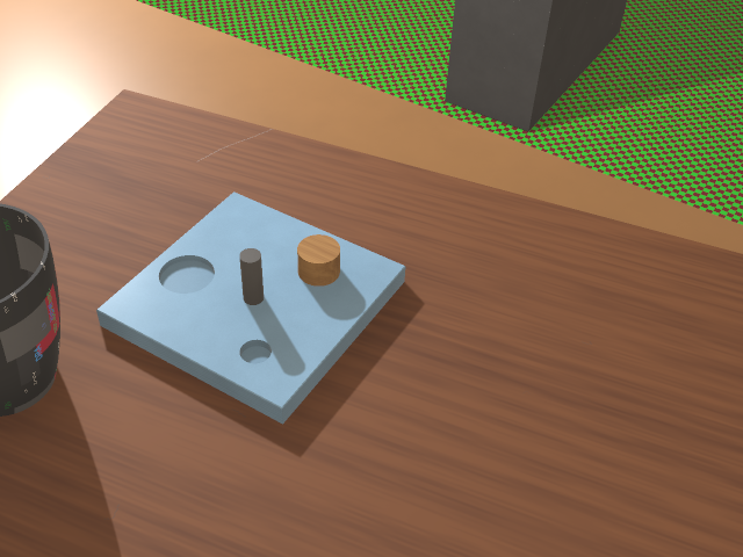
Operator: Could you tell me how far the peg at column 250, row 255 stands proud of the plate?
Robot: 0.034 meters
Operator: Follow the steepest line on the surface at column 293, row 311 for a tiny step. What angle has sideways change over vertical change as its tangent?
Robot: 90°
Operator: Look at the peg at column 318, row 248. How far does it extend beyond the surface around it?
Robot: 0.018 meters
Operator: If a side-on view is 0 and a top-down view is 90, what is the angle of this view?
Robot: 44°
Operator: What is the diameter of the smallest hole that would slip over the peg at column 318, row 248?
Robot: 0.025 meters
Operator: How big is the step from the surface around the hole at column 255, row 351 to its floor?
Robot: 0.005 meters
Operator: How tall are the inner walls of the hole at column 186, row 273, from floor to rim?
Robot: 0.004 meters
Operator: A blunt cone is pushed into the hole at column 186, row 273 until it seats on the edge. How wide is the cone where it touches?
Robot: 0.033 meters
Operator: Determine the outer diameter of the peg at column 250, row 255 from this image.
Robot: 0.012 meters
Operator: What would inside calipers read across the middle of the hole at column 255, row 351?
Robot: 0.018 meters
